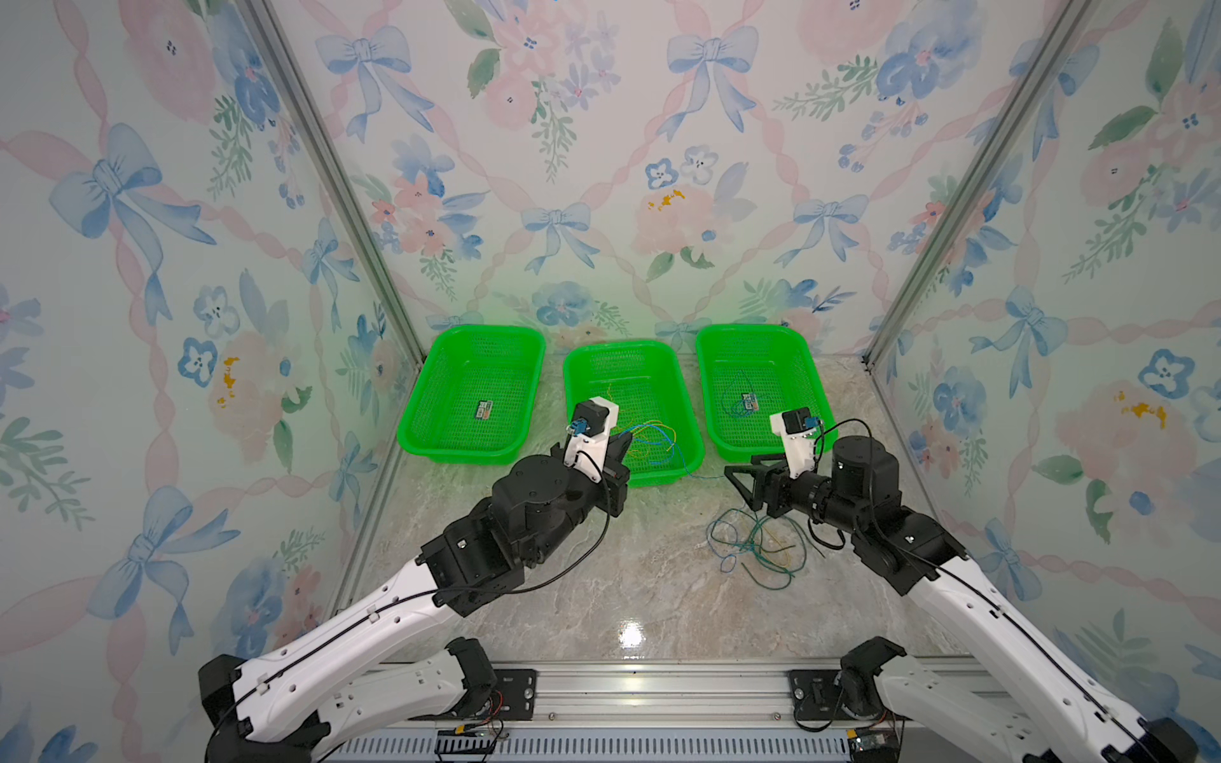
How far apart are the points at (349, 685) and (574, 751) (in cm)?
42.4
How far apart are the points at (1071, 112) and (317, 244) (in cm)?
127.1
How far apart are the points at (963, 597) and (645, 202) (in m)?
0.820
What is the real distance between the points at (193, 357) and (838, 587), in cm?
105.0
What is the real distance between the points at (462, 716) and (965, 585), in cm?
64.9
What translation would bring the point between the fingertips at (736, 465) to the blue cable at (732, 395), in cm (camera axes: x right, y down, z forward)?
9.5, -11.8, 41.7
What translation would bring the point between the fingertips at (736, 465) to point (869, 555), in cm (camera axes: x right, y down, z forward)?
10.1, 7.7, -19.9
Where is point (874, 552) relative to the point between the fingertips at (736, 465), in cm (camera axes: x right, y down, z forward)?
10.3, 7.1, -20.6
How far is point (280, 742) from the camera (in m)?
0.413
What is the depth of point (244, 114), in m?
0.692
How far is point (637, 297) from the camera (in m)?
1.133
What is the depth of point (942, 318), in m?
1.016
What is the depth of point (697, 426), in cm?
98.1
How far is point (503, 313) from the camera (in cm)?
115.9
